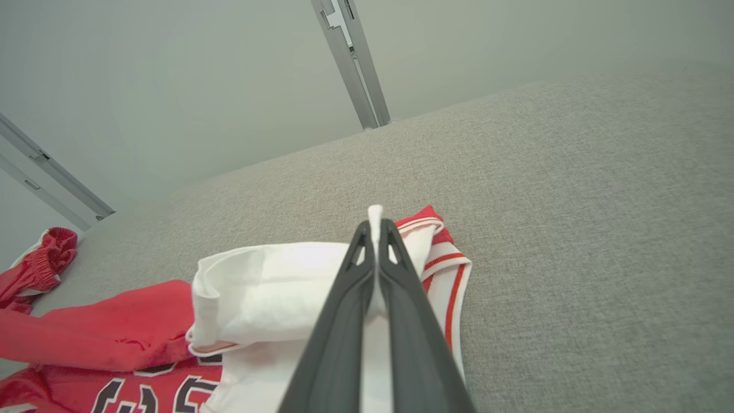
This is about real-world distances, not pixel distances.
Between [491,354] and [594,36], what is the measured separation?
26.81 inches

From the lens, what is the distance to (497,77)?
60.4 centimetres

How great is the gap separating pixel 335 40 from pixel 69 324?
605 mm

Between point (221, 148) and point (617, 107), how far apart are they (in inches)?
33.06

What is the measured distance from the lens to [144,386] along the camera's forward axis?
19.8 cm

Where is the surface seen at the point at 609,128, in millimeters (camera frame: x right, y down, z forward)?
(209, -66, 237)

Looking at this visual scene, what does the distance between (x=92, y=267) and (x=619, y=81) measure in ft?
2.286

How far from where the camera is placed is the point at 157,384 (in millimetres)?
195

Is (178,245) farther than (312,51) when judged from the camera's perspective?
No

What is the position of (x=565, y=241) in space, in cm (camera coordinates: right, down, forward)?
(12.5, 2.3, 17.6)

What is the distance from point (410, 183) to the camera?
0.873ft

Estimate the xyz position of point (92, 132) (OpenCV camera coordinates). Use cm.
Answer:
(-79.4, -21.0, 78.9)

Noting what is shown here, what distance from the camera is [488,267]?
181mm

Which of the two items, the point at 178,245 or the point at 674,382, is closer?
the point at 674,382

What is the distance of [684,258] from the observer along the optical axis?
146mm

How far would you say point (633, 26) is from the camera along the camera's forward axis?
0.516m

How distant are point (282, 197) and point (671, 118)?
37.2 centimetres

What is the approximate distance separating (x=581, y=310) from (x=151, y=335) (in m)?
0.290

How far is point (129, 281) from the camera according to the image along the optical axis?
31.4cm

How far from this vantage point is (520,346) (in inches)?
5.70

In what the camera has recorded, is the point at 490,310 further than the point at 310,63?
No

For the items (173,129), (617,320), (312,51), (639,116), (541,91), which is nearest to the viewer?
(617,320)

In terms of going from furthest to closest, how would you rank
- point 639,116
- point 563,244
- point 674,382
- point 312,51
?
point 312,51
point 639,116
point 563,244
point 674,382
